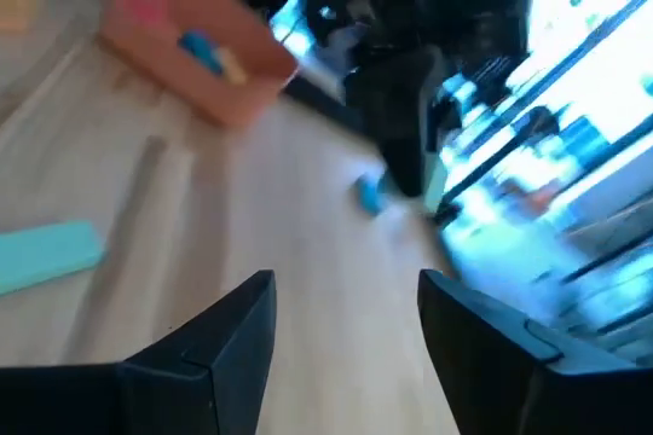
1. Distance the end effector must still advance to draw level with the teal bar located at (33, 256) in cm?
Estimated 10.0 centimetres.
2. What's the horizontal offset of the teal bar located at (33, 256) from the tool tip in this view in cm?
Just about 16.8 centimetres to the left.
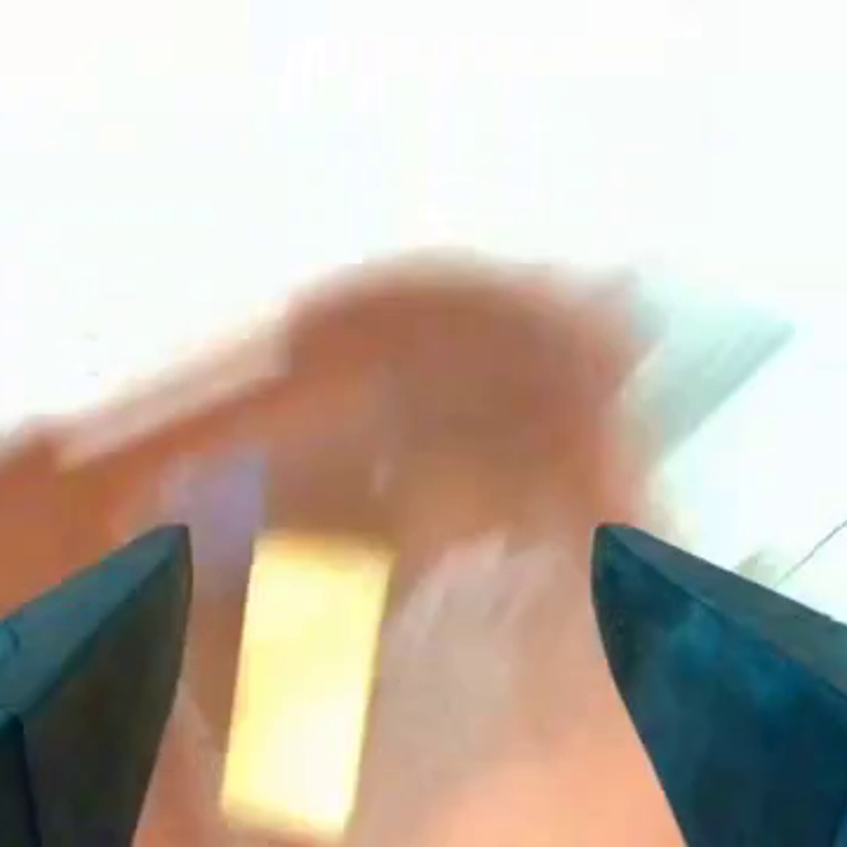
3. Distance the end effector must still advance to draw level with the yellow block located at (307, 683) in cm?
Estimated 4.1 centimetres.
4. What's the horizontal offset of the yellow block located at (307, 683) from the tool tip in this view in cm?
Just about 1.5 centimetres to the left.
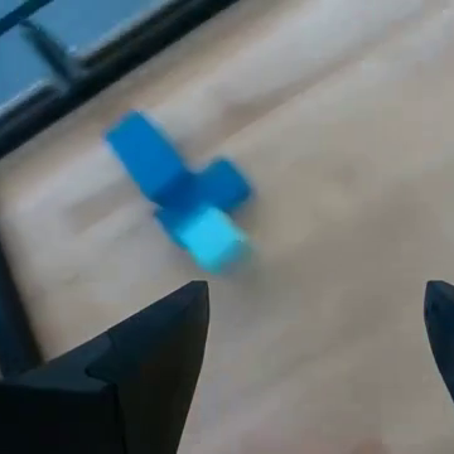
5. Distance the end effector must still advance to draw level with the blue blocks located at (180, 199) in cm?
Estimated 15.7 centimetres.
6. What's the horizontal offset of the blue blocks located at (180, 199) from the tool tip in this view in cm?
Just about 7.7 centimetres to the left.
